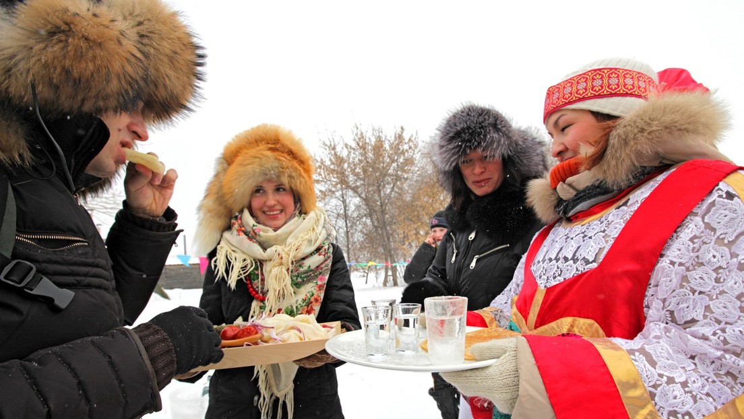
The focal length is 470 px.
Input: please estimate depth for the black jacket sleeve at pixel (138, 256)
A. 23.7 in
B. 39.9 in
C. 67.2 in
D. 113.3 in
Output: B
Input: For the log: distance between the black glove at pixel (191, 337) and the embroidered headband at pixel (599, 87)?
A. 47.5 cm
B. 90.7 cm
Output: B
